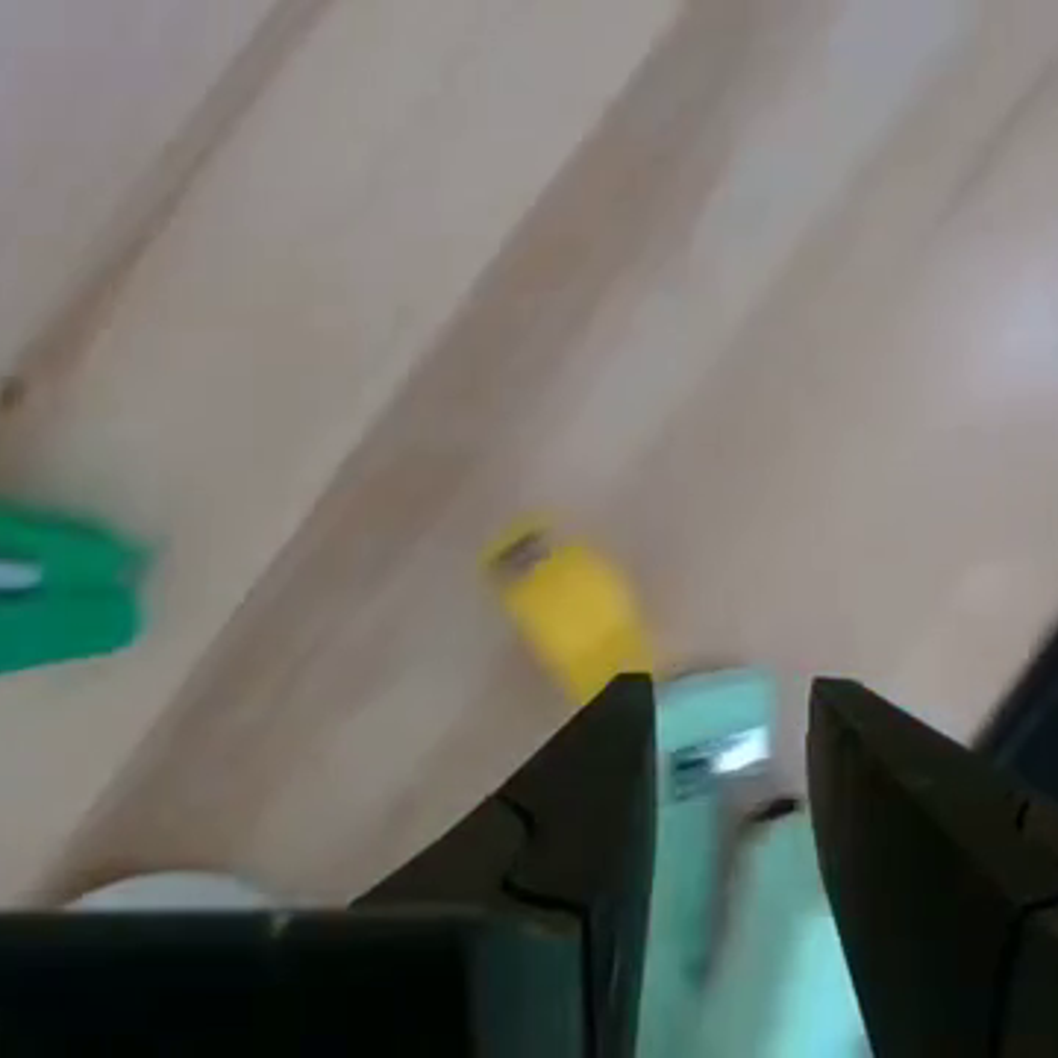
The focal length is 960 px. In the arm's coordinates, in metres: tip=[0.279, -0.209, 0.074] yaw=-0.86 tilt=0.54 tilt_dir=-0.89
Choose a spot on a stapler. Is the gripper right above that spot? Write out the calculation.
Stapler: pixel (60, 621)
Where the gripper would land: (481, 519)
Error right in the image: about -0.067 m
Error up in the image: about 0.001 m
Image right, in the arm's axes = (cos(yaw), sin(yaw)) = (cos(-0.86), sin(-0.86)) = (0.652, -0.758)
Image up, in the arm's axes = (-sin(yaw), cos(yaw)) = (0.758, 0.652)
Move = error right * image right + error up * image up = -0.067 * (0.652, -0.758) + 0.001 * (0.758, 0.652) = (-0.043, 0.051) m
Target = tip + move = (0.279, -0.209) + (-0.043, 0.051) = (0.236, -0.158) m
Length of the move = sqrt((-0.043)^2 + 0.051^2) = 0.067 m
Lined up (within 0.02 m)? 0.067 >= 0.02, so no
